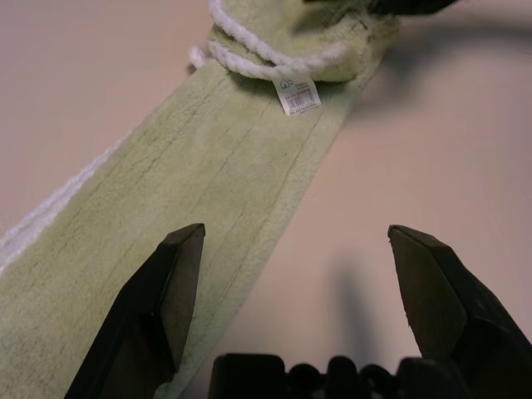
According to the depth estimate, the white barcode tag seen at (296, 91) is 8.4 in from the camera.
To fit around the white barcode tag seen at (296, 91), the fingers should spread 1.0 in.
